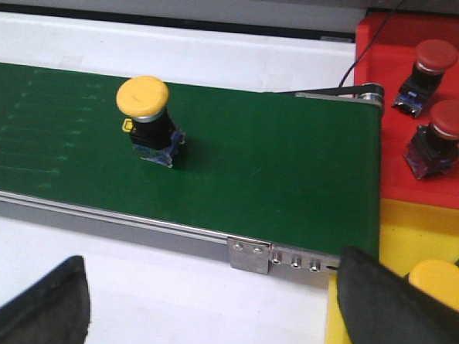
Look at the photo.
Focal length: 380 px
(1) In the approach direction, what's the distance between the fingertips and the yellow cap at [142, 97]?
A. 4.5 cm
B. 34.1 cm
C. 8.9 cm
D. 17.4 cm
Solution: D.
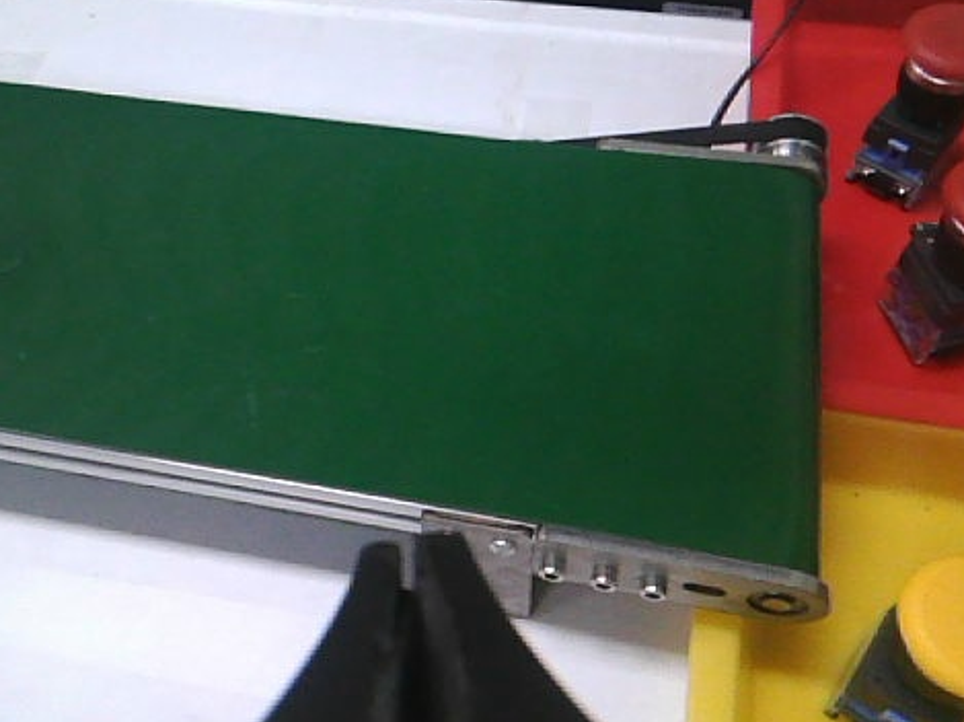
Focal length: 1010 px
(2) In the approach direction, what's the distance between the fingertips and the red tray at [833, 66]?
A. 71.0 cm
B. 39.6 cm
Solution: B.
